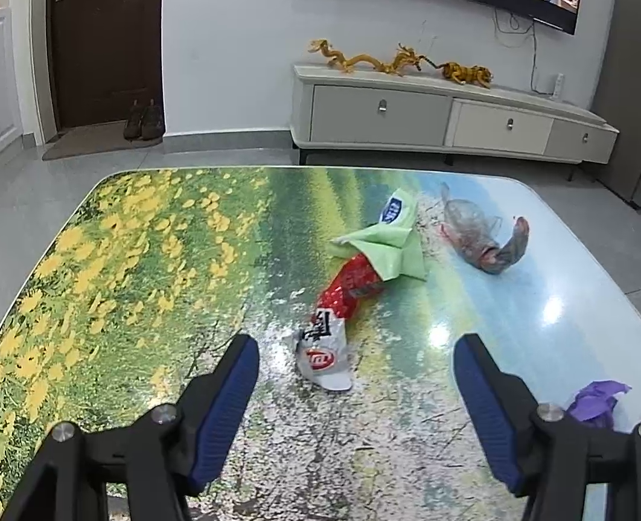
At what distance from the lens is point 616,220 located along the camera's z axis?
4.627 ft

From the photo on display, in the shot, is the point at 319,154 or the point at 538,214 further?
the point at 319,154

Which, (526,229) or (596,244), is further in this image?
(596,244)

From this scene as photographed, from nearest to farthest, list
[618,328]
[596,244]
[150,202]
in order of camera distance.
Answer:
[618,328], [150,202], [596,244]

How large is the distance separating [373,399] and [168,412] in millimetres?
158

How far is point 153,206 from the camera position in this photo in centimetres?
36.8

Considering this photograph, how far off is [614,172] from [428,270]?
2162 mm

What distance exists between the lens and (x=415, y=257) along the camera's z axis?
0.290 meters

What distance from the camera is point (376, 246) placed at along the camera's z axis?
0.913 ft

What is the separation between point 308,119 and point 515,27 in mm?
1201

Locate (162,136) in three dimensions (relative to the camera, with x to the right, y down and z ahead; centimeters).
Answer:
(-83.6, -62.9, 172.9)

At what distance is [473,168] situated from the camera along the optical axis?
167.8 cm

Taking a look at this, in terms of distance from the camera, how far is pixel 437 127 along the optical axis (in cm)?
143.2

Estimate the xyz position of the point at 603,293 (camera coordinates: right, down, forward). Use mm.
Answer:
(279, 37, 289)

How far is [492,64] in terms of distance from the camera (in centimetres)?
152.8

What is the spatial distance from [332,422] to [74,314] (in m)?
0.211

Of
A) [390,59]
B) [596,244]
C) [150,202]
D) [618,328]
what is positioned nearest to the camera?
[618,328]

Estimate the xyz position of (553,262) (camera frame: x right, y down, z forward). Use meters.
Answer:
(0.236, 0.005, 0.325)

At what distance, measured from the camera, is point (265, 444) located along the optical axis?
185 mm

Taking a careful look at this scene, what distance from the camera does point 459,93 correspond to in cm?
134.7

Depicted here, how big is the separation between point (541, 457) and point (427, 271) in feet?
0.837

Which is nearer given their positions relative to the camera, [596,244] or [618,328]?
[618,328]

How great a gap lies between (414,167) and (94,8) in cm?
211.2
